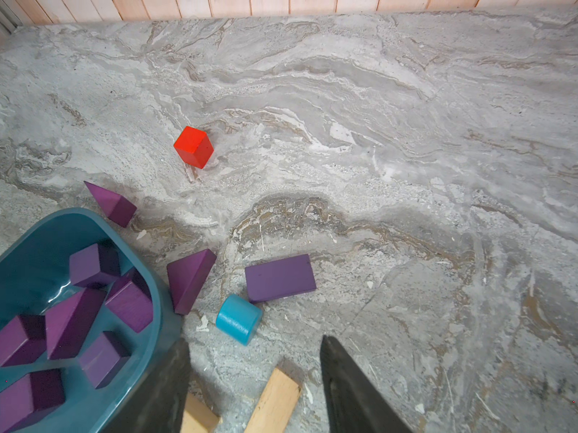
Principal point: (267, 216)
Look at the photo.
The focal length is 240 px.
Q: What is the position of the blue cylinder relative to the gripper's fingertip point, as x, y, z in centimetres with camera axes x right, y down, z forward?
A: (-1.6, 2.9, 10.1)
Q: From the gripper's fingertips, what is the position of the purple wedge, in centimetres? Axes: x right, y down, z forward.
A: (-6.1, 0.4, 12.2)
